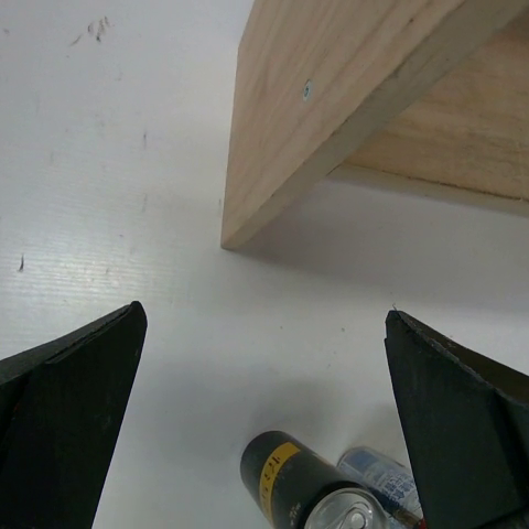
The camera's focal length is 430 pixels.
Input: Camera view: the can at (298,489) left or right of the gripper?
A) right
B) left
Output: A
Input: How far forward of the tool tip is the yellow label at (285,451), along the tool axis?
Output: 1.4 cm.
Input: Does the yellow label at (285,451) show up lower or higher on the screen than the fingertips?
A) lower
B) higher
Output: A
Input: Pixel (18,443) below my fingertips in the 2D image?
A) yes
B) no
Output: A
